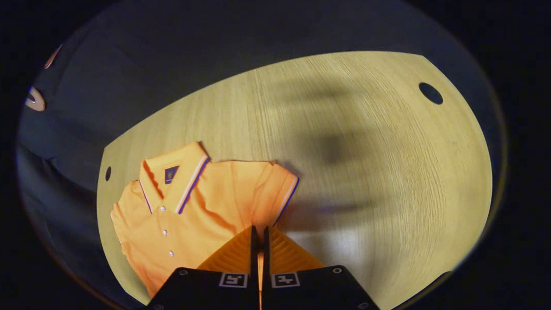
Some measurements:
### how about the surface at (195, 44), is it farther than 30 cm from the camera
No

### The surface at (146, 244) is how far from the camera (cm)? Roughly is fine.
Depth: 18 cm.

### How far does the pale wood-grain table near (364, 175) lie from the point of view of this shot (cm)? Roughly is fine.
It's about 16 cm away.

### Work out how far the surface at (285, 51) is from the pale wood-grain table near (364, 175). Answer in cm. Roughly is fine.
About 25 cm apart.

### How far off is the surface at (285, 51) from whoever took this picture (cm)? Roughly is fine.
The camera is 23 cm from the surface at (285, 51).

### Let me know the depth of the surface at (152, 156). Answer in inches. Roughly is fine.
Roughly 10 in.

